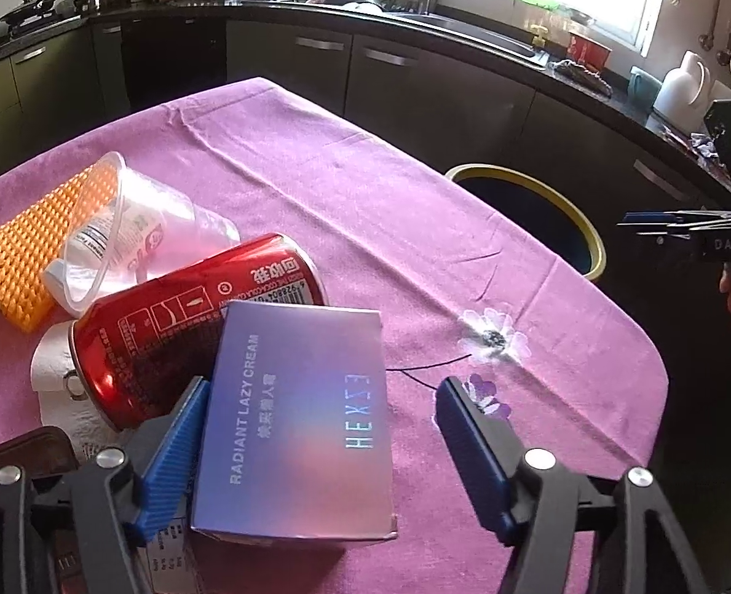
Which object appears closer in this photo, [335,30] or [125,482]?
[125,482]

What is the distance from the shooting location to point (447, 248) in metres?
0.280

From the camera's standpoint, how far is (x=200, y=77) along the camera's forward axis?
934 mm

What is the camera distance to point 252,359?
109mm

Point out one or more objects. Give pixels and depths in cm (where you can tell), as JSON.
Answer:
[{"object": "purple box", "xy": [298, 432], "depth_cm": 9.7}, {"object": "red can", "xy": [181, 328], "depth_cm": 12.8}, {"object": "clear cup", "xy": [132, 235]}]

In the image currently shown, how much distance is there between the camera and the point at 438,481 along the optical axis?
165 millimetres

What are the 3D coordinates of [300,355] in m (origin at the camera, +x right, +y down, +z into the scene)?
(-0.020, 0.018, 0.113)

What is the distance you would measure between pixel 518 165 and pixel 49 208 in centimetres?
77.5

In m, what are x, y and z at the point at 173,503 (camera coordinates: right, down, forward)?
(-0.045, 0.050, 0.073)

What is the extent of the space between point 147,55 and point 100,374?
137.1cm

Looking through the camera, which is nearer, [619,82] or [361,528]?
[361,528]

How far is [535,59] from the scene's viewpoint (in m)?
0.653

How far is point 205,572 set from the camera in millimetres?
117

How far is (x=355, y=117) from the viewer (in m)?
0.818

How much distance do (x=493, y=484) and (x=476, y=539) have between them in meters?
0.107

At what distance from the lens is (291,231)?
0.264 metres

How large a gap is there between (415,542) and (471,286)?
0.170m
